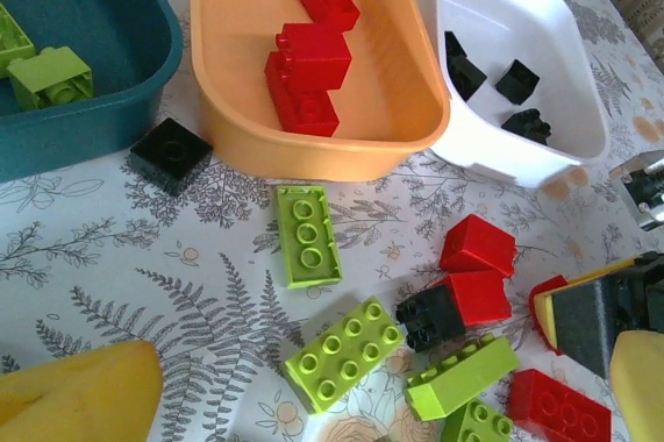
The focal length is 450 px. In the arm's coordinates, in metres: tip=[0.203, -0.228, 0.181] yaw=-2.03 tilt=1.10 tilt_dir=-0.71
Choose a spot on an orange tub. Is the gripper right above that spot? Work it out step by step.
Orange tub: pixel (391, 102)
Where the gripper would land: (237, 436)
Offset right in the image ≈ 0.077 m
Offset up in the image ≈ 0.235 m
Image right, in the arm's axes = (cos(yaw), sin(yaw)) = (cos(-2.03), sin(-2.03)) = (-0.443, -0.896)
Image up, in the arm's axes = (-sin(yaw), cos(yaw)) = (0.896, -0.443)
Move = offset right × image right + offset up × image up = 0.077 × (-0.443, -0.896) + 0.235 × (0.896, -0.443) = (0.176, -0.173) m
Goal = tip + move = (0.203, -0.228) + (0.176, -0.173) = (0.379, -0.401) m
Length of the move = √(0.176² + (-0.173)²) = 0.247 m
Lined up (within 0.02 m)? 0.247 ≥ 0.02, so no
